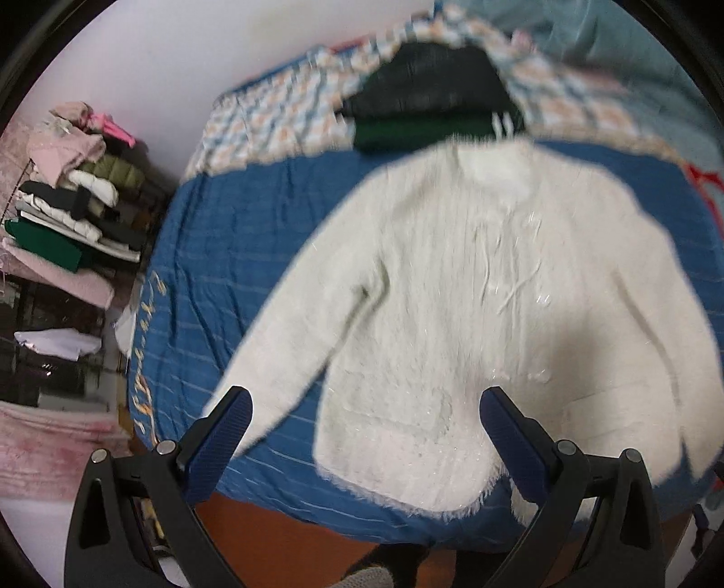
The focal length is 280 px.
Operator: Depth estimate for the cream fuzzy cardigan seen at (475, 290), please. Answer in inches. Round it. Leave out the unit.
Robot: 13
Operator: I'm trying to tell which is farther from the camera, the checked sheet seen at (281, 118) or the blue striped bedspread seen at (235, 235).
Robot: checked sheet
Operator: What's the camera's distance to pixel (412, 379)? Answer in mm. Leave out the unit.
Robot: 318
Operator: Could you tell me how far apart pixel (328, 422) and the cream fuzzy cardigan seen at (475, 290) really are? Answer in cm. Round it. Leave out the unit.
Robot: 24
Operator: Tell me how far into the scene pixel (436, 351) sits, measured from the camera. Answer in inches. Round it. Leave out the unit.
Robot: 13
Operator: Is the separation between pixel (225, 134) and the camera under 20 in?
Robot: no
